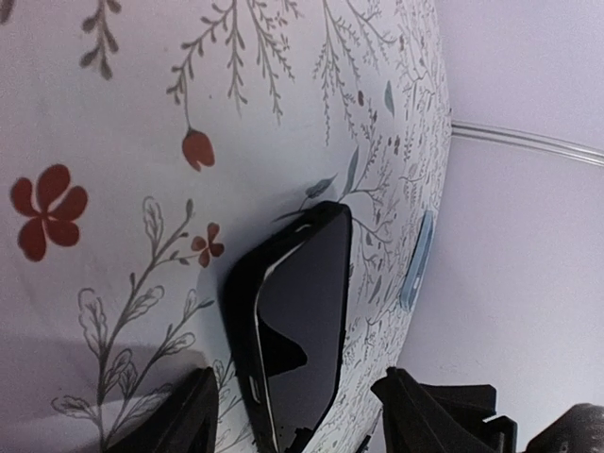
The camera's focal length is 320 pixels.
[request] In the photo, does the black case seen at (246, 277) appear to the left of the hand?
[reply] Yep.
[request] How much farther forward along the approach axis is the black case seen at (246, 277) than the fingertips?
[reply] 16 mm.
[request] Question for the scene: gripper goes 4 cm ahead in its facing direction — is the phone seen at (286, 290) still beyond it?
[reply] Nope.
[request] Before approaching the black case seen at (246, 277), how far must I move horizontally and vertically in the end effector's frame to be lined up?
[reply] Left: 16 mm, up: 31 mm.
